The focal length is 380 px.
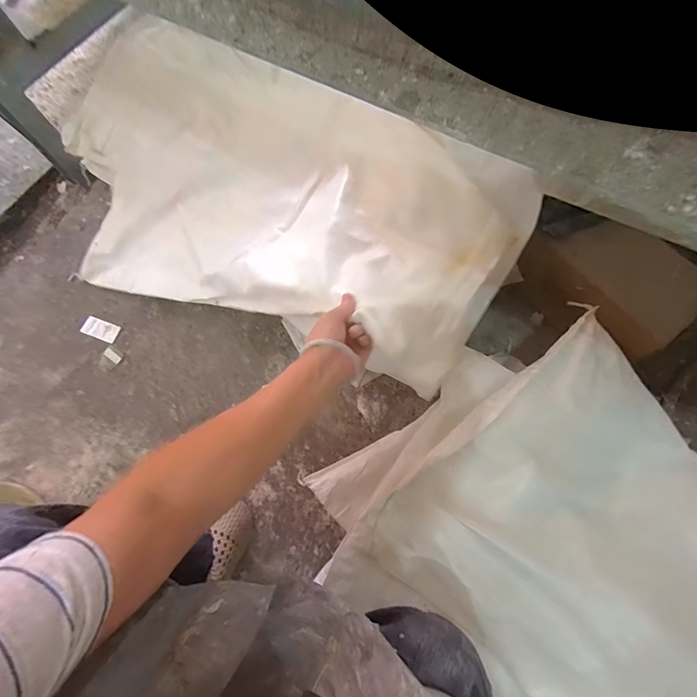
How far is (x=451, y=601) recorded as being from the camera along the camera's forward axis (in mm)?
488

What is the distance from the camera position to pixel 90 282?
2.666ft

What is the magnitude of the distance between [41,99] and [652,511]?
176.8 cm

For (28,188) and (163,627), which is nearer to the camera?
(163,627)

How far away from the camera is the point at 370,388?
724 millimetres

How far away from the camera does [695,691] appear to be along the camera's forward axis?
416 millimetres

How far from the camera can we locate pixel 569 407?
50.3 centimetres

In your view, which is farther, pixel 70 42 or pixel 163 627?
pixel 70 42

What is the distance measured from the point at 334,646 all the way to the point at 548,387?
15.44 inches

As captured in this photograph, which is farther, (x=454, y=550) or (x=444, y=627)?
(x=454, y=550)

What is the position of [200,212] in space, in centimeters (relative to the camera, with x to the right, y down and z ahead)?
(-30.1, -27.5, 78.9)

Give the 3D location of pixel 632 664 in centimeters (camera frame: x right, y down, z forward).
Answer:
(32.9, 36.7, 43.2)

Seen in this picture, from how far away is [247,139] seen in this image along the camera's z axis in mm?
771

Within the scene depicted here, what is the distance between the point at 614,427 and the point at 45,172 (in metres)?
1.482

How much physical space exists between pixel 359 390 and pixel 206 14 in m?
0.565

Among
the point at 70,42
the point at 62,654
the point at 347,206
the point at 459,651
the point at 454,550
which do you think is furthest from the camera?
the point at 70,42

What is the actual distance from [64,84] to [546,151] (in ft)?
5.247

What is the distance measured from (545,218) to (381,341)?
398 mm

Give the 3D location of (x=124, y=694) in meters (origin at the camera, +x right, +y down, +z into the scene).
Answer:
(-0.154, 0.238, 0.255)

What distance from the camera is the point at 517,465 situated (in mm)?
488

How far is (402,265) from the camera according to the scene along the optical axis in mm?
541

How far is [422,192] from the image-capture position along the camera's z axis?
57.7cm

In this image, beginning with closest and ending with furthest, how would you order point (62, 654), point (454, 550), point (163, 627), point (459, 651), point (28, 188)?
point (62, 654)
point (163, 627)
point (459, 651)
point (454, 550)
point (28, 188)
